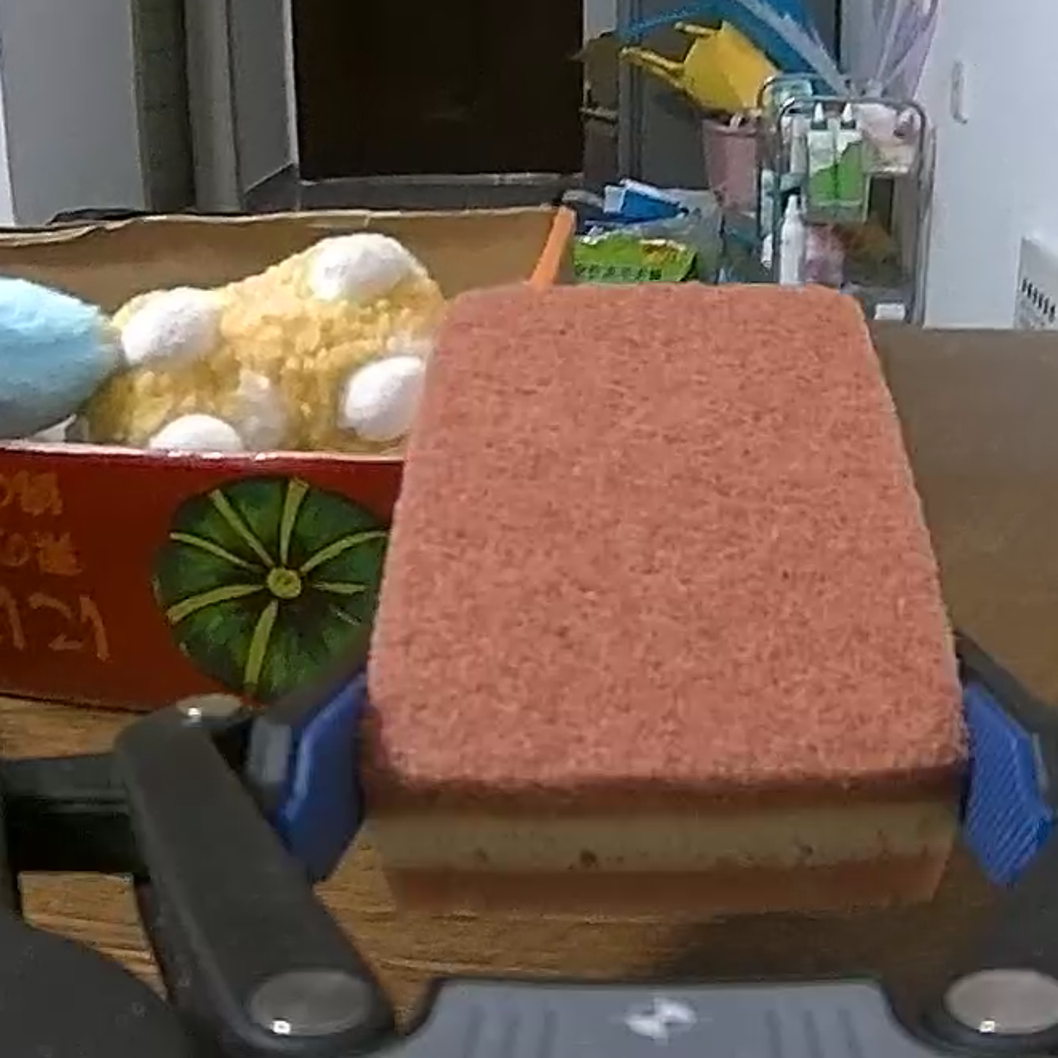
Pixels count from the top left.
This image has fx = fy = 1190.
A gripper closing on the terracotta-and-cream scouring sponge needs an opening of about 6.2 cm.
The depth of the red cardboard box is 23.8 cm.
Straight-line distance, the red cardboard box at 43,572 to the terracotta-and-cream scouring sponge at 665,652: 18.1 cm.
